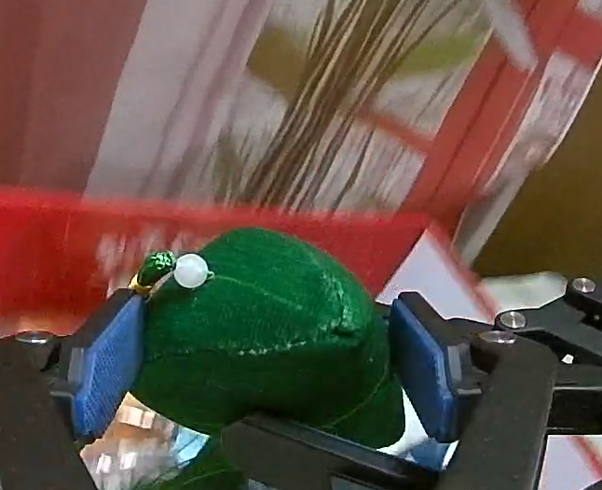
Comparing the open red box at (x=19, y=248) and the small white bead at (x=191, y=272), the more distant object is the open red box.
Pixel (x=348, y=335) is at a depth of 131 millimeters.
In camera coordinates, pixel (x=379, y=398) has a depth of 144 millimeters.
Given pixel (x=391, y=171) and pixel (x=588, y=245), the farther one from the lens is pixel (x=588, y=245).
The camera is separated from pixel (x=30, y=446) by 72 millimeters.
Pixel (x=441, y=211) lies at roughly 639 millimeters from the camera.
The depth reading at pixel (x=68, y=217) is 330 millimeters.
